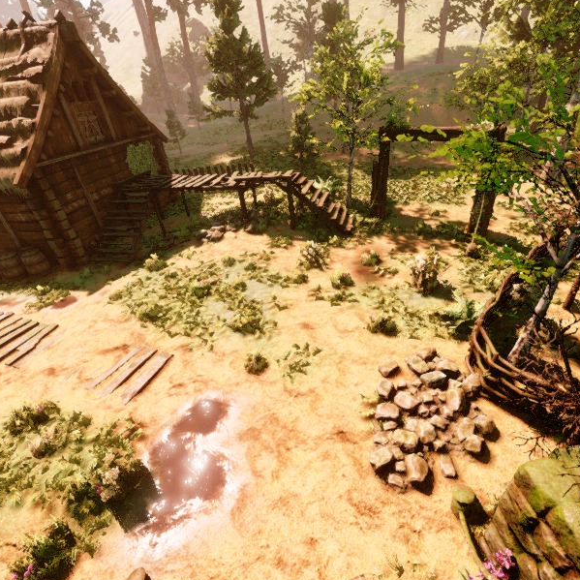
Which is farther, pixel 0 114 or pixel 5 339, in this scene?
pixel 0 114

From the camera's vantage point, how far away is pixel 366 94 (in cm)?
1241

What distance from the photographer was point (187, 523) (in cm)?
450

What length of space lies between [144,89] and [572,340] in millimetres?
51752

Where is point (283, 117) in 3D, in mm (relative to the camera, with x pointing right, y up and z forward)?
(-698, 18733, 33684)

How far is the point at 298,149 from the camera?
1681 centimetres

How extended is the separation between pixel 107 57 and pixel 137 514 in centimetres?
10274

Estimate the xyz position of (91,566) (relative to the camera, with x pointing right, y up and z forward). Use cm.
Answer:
(-265, -371, 421)

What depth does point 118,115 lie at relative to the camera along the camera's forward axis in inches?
584

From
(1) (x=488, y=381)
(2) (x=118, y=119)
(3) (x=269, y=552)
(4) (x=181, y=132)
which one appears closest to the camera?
(3) (x=269, y=552)

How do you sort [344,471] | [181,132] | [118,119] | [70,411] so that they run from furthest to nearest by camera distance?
[181,132] > [118,119] > [70,411] > [344,471]

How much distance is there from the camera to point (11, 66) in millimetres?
11164

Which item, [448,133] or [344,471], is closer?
[344,471]

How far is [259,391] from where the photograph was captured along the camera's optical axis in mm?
6271

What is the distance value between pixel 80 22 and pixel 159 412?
4519cm

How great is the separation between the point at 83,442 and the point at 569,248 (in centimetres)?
863

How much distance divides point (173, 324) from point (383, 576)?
6.72 meters

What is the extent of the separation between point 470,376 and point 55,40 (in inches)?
659

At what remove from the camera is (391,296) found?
8496mm

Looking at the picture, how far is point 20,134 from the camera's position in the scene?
420 inches

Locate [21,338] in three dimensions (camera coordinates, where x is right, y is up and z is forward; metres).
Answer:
(-7.31, -1.32, 8.61)

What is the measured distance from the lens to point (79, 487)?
4797mm
